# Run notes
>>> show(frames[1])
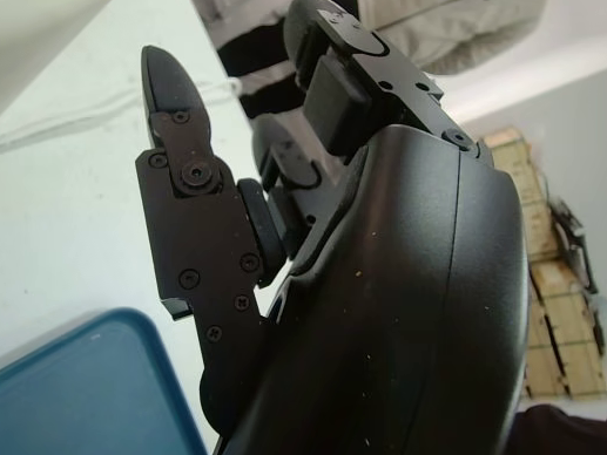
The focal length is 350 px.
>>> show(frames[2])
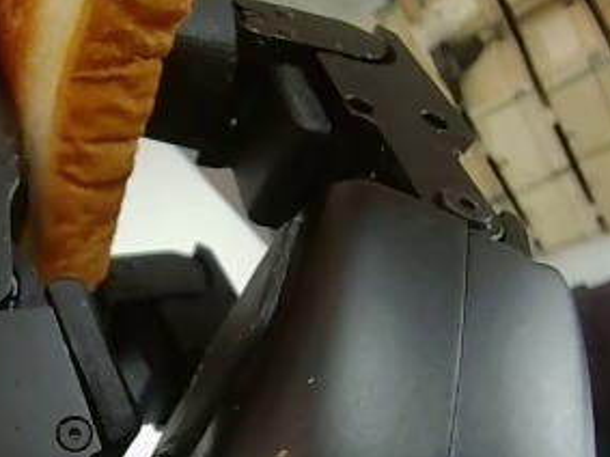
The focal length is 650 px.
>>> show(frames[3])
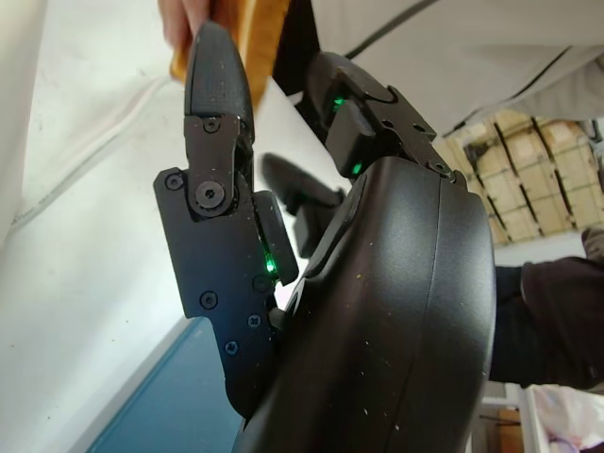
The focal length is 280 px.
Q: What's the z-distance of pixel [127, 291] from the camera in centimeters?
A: 19.3 centimeters
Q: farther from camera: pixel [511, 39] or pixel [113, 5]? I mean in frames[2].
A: Pixel [511, 39]
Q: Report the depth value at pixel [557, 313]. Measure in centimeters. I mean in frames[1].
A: 240.8 centimeters
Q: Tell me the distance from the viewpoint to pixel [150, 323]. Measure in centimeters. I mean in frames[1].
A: 25.1 centimeters
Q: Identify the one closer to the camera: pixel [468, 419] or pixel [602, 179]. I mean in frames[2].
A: Pixel [468, 419]
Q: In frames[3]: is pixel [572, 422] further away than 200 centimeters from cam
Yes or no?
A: No
